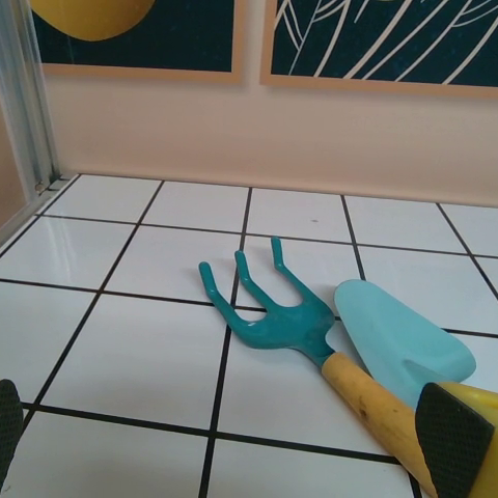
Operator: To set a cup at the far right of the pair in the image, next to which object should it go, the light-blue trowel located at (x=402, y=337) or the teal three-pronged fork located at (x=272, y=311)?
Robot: the light-blue trowel
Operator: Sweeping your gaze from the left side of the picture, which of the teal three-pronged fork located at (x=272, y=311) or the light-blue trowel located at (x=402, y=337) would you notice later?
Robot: the light-blue trowel
